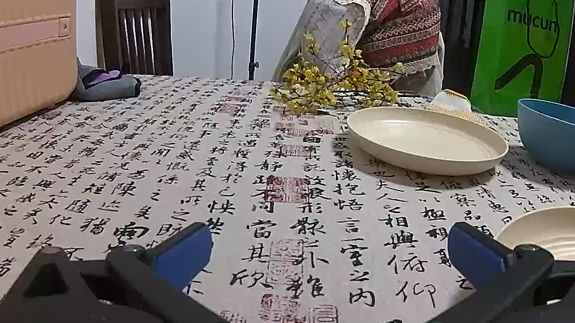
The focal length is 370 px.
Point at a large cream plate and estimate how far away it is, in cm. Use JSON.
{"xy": [409, 138], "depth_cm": 47.9}
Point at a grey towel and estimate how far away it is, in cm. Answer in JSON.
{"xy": [127, 86], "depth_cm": 56.1}
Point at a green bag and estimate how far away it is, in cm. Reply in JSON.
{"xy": [526, 30], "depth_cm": 63.2}
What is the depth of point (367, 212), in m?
0.30
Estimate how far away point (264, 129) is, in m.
0.47
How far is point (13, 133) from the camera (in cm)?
35.8
